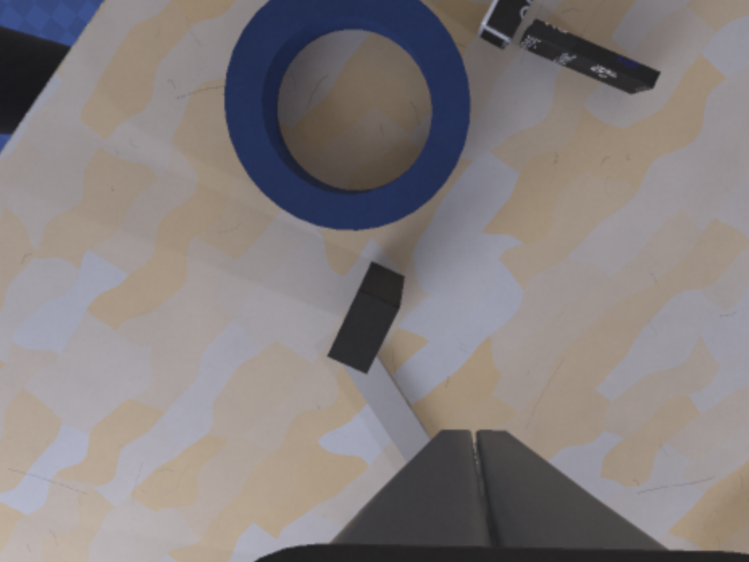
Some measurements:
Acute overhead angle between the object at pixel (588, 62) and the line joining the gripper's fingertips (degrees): 21
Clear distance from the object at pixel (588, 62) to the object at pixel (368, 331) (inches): 5
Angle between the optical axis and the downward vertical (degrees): 16
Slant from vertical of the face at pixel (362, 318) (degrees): 90
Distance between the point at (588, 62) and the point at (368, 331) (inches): 6
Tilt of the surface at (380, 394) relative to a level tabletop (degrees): 0
